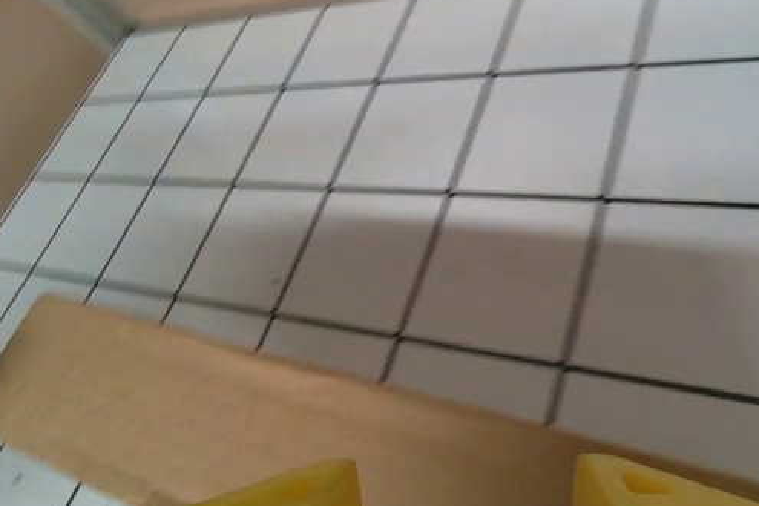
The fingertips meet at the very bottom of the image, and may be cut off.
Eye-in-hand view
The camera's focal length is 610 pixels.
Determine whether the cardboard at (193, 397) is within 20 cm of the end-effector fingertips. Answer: Yes.
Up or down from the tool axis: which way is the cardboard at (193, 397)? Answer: Down.
